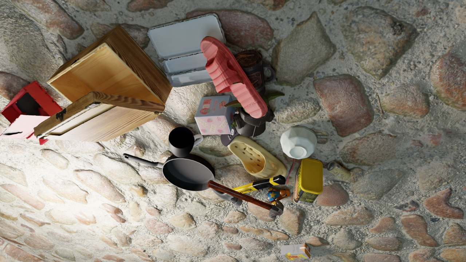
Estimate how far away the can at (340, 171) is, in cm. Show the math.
Edges: (328, 163), (349, 178)
Physical size across the line of sight ≈ 8.9 cm
Apparent size = √((349 - 328)² + (178 - 163)²) = 26 px
Focal length ≈ 330 px
Depth = focal length · physical size / apparent size = 330 · 8.9 / 26 = 113.0 cm
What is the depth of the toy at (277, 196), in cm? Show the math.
Edges: (266, 195), (289, 195)
Physical size across the line of sight ≈ 9.0 cm
Apparent size = 289 - 266 = 23 px
Depth = focal length · physical size / apparent size = 330 · 9.0 / 23 = 129.1 cm
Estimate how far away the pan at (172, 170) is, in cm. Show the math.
Edges: (124, 157), (212, 167)
Physical size across the line of sight ≈ 33.9 cm
Apparent size = √((212 - 124)² + (167 - 157)²) = 89 px
Depth = focal length · physical size / apparent size = 330 · 33.9 / 89 = 125.7 cm
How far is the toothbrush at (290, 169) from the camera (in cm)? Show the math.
Edges: (294, 159), (285, 183)
Physical size across the line of sight ≈ 9.4 cm
Apparent size = √((294 - 285)² + (183 - 159)²) = 26 px
Depth = focal length · physical size / apparent size = 330 · 9.4 / 26 = 119.3 cm
